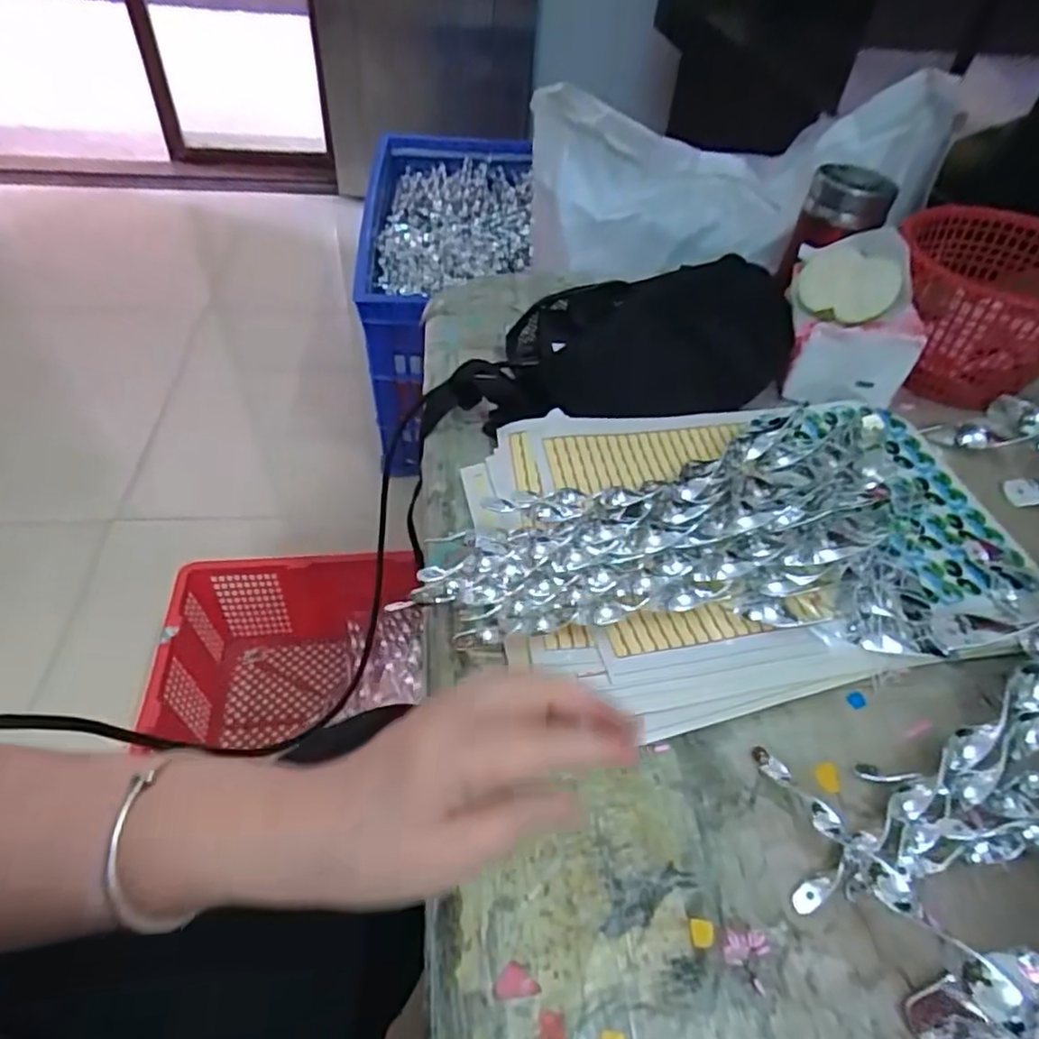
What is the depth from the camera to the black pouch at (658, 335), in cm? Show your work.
Opposite edges: (498, 400), (787, 367)
Actual span parallel to the image plane ≈ 25.1 cm
Span in pixels = √((787 - 498)² + (400 - 367)²) = 291 px
Focal length ≈ 660 px
Distance from the camera = focal length × actual span / span in pixels = 660 × 25.1 / 291 = 56.9 cm
